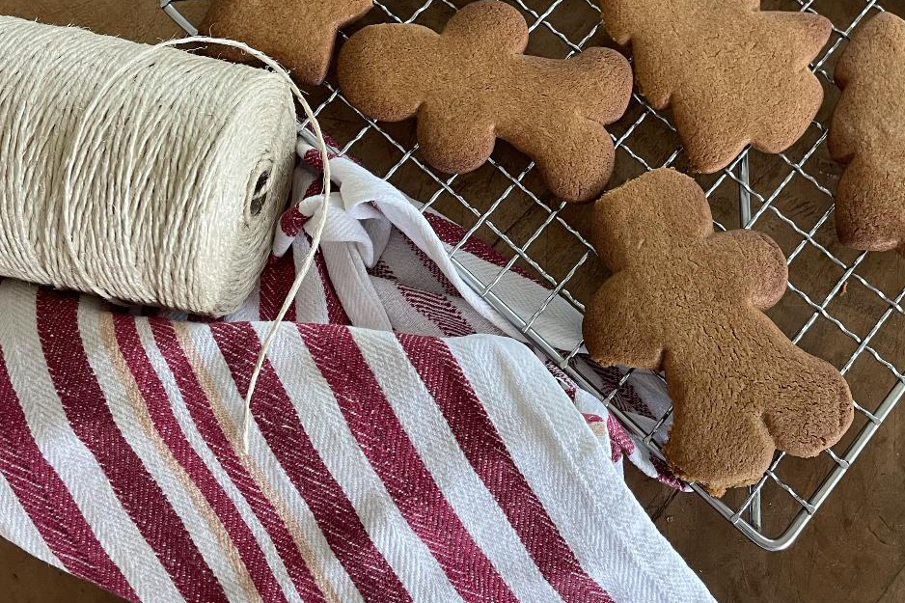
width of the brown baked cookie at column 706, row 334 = 5.8 cm
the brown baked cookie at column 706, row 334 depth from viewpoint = 44.7 cm
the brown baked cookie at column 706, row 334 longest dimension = 9.3 cm
